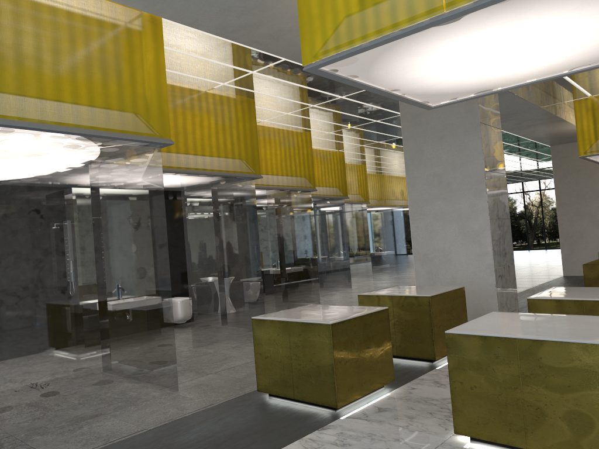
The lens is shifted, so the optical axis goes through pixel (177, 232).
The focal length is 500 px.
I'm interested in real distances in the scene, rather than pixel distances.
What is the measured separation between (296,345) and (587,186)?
20.0 metres

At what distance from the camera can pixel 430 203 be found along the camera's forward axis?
11073mm

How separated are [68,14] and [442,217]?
8740 mm

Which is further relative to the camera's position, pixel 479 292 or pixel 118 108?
pixel 479 292

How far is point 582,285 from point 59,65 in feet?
62.6

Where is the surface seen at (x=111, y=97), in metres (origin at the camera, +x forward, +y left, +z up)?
(7.19, 0.95, 1.93)

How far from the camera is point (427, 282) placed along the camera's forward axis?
11.2m

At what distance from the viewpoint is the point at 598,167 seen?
19.5 meters

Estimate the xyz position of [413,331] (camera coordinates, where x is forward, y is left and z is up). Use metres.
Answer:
(8.40, -3.95, -1.68)

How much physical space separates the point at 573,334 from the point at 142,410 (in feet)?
16.4

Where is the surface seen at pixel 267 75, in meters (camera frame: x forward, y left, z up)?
(11.18, -2.00, 3.51)

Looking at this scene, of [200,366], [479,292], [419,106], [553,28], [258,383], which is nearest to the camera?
[553,28]

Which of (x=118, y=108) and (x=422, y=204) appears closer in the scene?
(x=118, y=108)

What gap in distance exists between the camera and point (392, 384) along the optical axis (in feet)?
24.0

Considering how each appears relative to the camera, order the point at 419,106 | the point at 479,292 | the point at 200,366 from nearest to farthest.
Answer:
the point at 419,106 → the point at 200,366 → the point at 479,292

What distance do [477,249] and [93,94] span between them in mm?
8474

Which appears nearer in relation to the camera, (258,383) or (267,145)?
(258,383)

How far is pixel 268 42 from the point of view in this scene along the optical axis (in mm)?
7897

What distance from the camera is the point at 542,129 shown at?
662 inches

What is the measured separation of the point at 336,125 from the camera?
53.9ft

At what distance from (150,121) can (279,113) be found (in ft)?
25.3

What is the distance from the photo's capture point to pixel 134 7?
6.46 m

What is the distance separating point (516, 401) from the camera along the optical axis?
15.5 ft
